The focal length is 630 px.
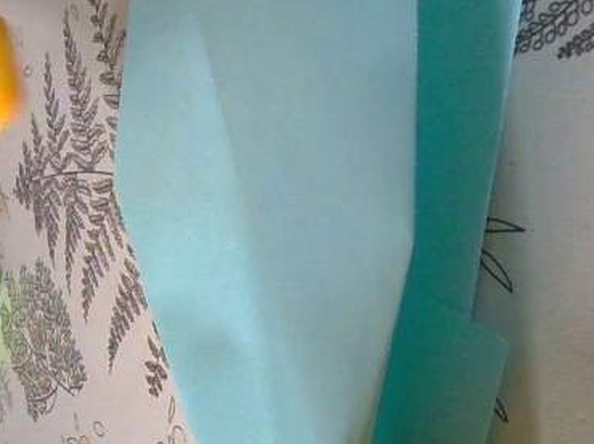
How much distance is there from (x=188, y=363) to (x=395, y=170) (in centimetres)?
6.9

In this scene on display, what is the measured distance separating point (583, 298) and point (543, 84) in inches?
0.99

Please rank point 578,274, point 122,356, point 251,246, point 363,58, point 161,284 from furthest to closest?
point 122,356
point 161,284
point 251,246
point 363,58
point 578,274

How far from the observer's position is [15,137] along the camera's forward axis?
213 mm

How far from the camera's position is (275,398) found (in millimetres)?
114

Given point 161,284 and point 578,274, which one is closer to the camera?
point 578,274

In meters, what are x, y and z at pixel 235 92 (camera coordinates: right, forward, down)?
(-0.011, 0.117, -0.024)

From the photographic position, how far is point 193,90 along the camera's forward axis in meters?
0.13

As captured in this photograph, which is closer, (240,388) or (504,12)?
(504,12)

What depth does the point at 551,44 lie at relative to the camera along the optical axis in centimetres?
7.0

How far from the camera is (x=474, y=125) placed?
3.07 inches

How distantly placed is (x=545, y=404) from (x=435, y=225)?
2.7 centimetres

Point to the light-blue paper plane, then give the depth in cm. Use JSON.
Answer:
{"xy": [286, 129], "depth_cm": 10.7}

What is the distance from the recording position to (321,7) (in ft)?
0.32

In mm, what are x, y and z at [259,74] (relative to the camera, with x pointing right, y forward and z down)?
(-6, 112, -26)

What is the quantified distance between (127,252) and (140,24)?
0.05 m

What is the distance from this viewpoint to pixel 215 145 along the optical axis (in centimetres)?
12.3

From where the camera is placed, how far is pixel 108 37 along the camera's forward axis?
15.6cm
